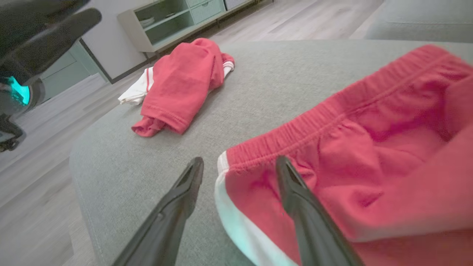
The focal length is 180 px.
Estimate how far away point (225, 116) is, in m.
0.224
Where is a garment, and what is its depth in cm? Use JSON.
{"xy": [187, 70], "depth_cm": 24.8}
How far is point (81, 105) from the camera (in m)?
1.713
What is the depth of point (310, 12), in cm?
172.7
